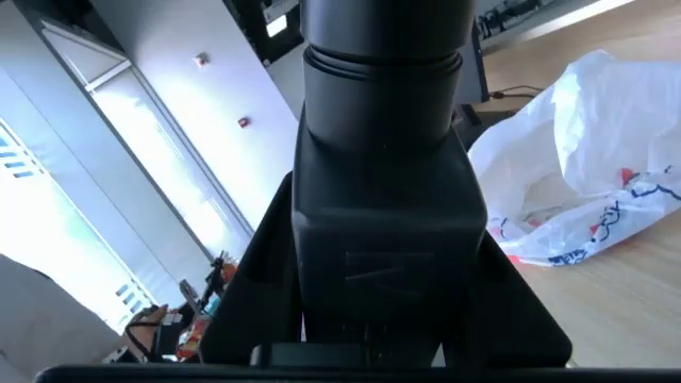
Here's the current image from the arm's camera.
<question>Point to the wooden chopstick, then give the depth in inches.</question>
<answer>no wooden chopstick in view</answer>
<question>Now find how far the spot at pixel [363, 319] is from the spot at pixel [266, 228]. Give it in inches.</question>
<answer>1.3 inches</answer>
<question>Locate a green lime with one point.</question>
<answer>not in view</answer>
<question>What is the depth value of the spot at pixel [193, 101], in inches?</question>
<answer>145.9 inches</answer>
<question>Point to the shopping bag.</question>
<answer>[580, 182]</answer>
